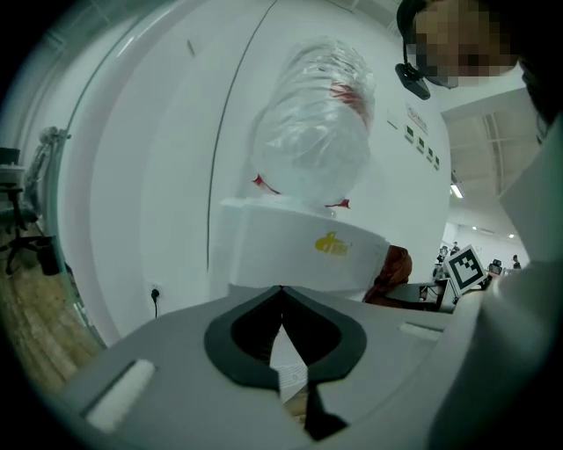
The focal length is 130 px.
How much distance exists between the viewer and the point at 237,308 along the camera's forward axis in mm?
69

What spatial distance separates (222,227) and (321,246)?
0.118 m

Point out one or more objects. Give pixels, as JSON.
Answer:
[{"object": "wall socket", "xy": [156, 294]}]

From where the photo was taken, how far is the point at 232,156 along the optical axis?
1.266 feet

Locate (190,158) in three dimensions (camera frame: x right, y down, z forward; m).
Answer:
(-0.297, -0.212, 0.367)

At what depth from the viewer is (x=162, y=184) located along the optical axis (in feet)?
1.202

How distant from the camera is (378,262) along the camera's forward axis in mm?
201

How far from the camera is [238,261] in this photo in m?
0.141

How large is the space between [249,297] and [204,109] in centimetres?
56.3

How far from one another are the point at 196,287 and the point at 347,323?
579 mm

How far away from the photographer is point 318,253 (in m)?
0.161

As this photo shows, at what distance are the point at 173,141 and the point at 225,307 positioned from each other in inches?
21.35

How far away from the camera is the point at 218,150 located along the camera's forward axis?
0.375 m

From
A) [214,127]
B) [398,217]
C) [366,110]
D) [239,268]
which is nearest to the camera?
[239,268]

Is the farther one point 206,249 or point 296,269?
point 206,249

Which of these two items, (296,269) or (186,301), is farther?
(186,301)

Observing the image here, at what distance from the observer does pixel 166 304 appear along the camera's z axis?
0.442 m

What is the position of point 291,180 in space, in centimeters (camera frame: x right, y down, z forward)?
(2.0, -7.5, 23.0)
